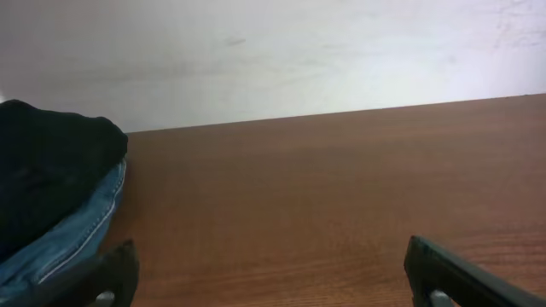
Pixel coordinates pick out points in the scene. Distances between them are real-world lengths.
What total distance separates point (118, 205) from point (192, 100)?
290 millimetres

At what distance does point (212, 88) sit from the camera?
58.8 cm

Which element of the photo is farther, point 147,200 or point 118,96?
point 118,96

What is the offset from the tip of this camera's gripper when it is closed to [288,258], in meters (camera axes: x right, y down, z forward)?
(0.017, 0.078, 0.201)

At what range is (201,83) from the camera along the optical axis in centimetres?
58.0

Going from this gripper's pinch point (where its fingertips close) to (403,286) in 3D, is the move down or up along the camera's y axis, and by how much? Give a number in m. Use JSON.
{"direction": "down", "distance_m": 0.091}

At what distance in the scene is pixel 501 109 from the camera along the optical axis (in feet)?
1.86

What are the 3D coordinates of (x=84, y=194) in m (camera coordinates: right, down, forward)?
(-0.219, 0.046, 0.317)

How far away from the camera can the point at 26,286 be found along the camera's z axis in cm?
23.2

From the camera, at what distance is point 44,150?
1.043 ft

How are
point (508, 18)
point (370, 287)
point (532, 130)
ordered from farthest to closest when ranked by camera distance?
point (508, 18), point (532, 130), point (370, 287)

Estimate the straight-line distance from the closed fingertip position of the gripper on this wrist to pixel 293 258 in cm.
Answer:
21.5

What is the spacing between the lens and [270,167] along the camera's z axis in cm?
45.1

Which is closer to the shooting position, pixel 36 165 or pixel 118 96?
pixel 36 165

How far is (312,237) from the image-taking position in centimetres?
31.8

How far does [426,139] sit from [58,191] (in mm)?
543

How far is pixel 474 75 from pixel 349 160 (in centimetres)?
39.4

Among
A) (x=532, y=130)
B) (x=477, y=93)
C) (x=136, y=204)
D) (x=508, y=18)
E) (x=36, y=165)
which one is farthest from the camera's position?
(x=477, y=93)

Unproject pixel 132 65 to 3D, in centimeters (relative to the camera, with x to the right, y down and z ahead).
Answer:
(-28.6, -18.0, 55.7)

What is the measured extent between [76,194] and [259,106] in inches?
15.34

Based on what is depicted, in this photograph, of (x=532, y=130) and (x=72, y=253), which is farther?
(x=532, y=130)

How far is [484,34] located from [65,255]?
2.537 feet

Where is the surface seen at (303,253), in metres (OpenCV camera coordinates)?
(0.032, 0.108, 0.300)

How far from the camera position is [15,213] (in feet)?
0.83

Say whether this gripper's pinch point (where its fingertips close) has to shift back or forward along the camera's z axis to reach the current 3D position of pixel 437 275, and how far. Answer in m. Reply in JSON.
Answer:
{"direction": "back", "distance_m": 0.018}

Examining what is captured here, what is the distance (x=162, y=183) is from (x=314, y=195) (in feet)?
0.78

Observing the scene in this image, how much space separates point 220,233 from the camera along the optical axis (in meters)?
0.34
